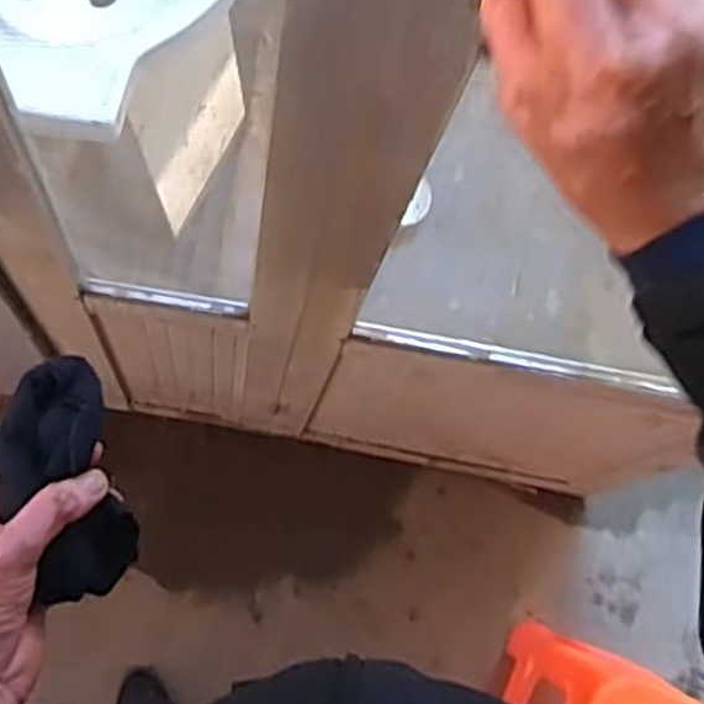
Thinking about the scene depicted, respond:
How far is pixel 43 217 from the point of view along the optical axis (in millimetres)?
768

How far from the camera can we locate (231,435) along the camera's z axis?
1596 mm

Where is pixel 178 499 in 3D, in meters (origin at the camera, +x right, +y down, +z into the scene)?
(-0.313, 0.250, 1.603)

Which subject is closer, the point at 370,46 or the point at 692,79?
the point at 692,79

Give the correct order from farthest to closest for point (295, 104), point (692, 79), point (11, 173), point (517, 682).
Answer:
1. point (517, 682)
2. point (11, 173)
3. point (295, 104)
4. point (692, 79)

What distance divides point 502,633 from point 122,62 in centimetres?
114.8

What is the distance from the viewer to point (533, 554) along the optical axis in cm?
170.0

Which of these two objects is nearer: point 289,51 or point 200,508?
point 289,51

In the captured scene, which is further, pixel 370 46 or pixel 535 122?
pixel 370 46

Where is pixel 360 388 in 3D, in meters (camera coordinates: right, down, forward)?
(0.007, 0.054, 1.567)

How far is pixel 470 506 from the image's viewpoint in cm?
168.2

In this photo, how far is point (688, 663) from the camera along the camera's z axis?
1.68 meters

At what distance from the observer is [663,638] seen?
1682mm

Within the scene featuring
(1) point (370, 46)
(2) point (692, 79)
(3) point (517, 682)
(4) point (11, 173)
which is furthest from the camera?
(3) point (517, 682)

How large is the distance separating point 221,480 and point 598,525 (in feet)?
2.17

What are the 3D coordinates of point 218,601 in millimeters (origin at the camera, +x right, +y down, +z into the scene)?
(-238, 411, 1600)

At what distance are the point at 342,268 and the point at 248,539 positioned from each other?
0.91 m

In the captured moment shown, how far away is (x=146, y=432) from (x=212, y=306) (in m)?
0.68

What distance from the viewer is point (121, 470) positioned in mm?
1592

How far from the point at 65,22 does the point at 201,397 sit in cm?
63.6

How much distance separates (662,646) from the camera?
1.68m

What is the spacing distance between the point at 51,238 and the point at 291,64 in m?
0.42

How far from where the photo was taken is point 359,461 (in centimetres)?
164.0
